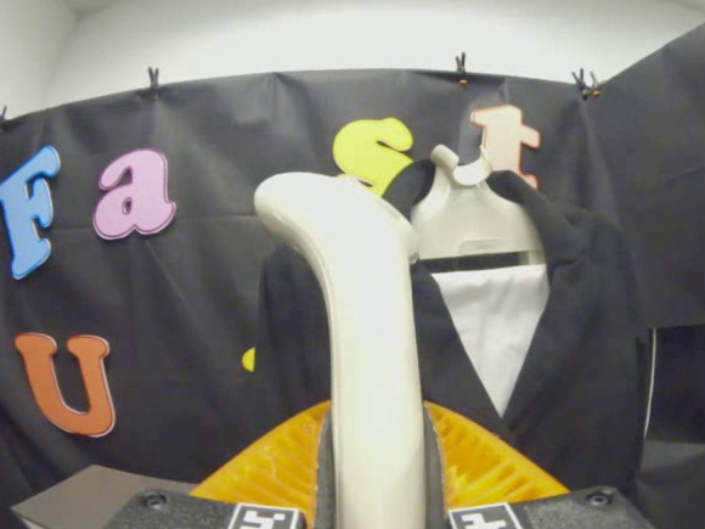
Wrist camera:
Query: Please report the distance between the lens and the clothes located at [581, 350]. Give it in meters. Answer in a sentence.
Result: That's 0.307 meters.
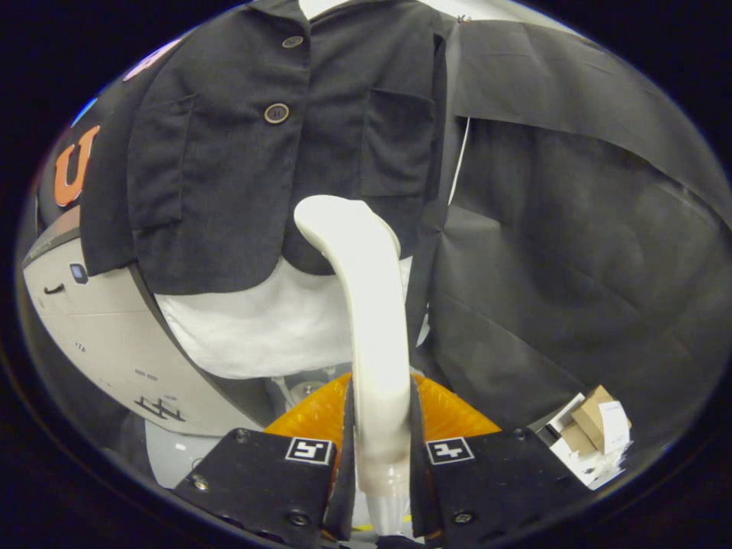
Query: Please report the distance between the lens and the surface at [290, 444]. Give it in meters. Answer in a sentence.
Result: That's 0.062 meters.
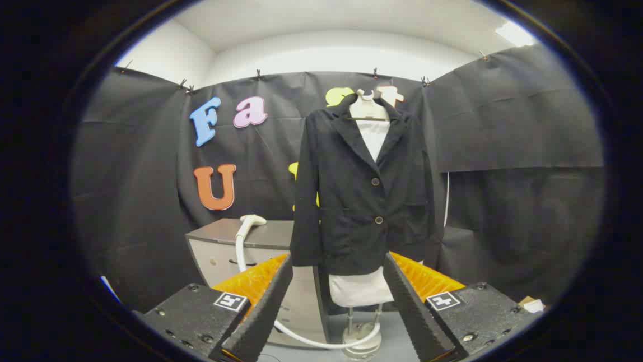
Query: Please report the distance between the lens and the cabinet located at [223, 245]. Give it in meters. Answer in a sentence.
Result: That's 0.529 meters.
